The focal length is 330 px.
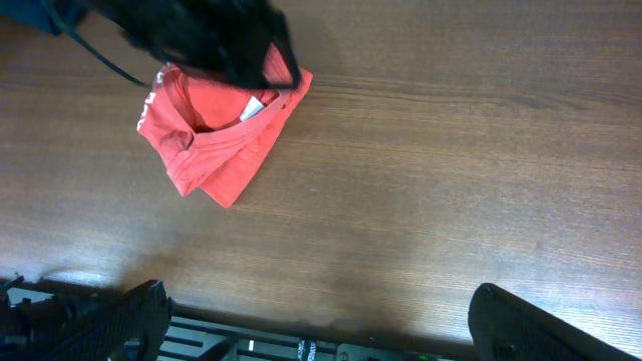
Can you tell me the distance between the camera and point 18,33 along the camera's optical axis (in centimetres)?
58.4

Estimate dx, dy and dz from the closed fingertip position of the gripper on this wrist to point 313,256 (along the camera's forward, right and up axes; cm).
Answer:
(34.3, -0.6, -6.8)

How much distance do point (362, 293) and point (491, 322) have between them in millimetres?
354

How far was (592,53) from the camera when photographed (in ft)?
1.366

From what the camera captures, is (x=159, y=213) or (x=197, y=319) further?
(x=159, y=213)

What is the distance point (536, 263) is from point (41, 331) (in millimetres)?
621

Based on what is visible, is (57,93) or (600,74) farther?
(57,93)

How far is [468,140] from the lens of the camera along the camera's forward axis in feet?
1.400

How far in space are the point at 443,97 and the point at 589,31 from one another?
0.662ft

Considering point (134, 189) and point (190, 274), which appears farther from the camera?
point (134, 189)

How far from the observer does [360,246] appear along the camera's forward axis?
0.430 meters

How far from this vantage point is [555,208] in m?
0.398

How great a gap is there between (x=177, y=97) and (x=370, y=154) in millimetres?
272

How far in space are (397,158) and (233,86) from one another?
0.263 meters

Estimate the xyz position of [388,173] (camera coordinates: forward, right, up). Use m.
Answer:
(0.438, 0.095, 0.008)

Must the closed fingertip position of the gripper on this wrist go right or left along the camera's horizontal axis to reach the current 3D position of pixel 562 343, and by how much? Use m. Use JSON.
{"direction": "right", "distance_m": 0.047}

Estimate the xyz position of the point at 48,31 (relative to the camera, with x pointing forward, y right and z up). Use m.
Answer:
(0.543, -0.453, 0.249)

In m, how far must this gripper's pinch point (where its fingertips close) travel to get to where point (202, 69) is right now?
0.205

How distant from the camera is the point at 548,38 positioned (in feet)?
1.406

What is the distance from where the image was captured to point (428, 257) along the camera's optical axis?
0.414 metres

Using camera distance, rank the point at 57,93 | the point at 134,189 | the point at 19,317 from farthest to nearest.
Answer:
the point at 57,93 → the point at 134,189 → the point at 19,317

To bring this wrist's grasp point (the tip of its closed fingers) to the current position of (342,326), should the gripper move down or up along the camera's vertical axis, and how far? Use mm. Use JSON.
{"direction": "down", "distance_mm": 155}

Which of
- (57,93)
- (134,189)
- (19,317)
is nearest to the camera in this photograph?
(19,317)

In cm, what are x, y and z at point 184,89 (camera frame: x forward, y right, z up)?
(43.7, -18.0, 12.1)

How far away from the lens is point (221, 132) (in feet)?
1.366

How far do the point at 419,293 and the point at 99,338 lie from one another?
40.0cm

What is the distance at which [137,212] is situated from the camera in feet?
1.614
